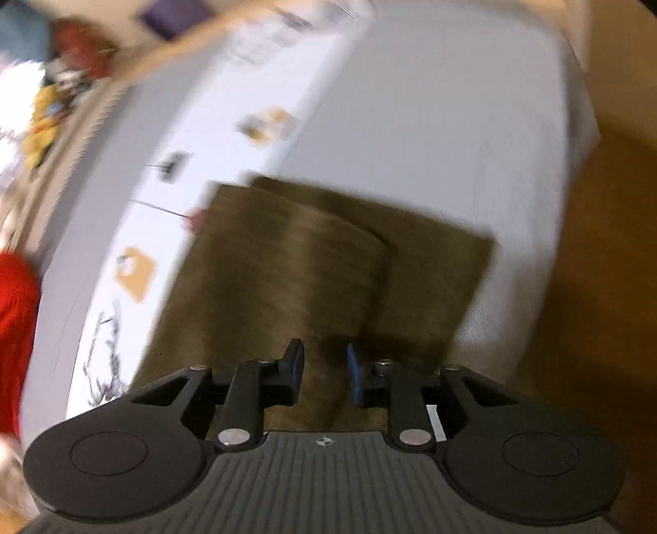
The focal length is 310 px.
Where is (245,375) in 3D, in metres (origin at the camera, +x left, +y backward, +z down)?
(0.024, -0.085, 0.029)

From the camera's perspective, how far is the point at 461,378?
0.08m

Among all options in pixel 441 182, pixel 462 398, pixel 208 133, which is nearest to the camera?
pixel 462 398

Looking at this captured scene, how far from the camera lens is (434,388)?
8.6 centimetres

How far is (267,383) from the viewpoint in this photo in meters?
0.09

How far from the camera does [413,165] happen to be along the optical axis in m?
0.22

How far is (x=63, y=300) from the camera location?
0.50 m

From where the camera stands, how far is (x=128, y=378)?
1.009ft

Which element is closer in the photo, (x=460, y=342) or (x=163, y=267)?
(x=460, y=342)

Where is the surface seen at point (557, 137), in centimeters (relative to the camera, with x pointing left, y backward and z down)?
(-18.5, -17.4, -11.1)

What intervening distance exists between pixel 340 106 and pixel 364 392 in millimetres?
287

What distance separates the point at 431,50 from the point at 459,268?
25.6 cm

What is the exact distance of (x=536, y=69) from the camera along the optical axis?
0.635 ft

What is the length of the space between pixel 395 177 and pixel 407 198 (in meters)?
0.02

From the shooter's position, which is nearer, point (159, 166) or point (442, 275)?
point (442, 275)

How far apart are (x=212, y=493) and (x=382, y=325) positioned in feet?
0.52

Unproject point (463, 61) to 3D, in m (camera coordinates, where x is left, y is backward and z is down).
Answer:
(-0.140, -0.232, -0.219)

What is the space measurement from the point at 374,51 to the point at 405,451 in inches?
15.35

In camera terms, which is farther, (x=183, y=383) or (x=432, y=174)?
(x=432, y=174)

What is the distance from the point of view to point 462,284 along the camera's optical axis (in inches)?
7.06

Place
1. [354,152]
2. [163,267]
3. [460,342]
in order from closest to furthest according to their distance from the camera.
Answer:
[460,342], [354,152], [163,267]

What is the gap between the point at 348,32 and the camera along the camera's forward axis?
12.97 inches

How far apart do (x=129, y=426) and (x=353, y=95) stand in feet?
1.07
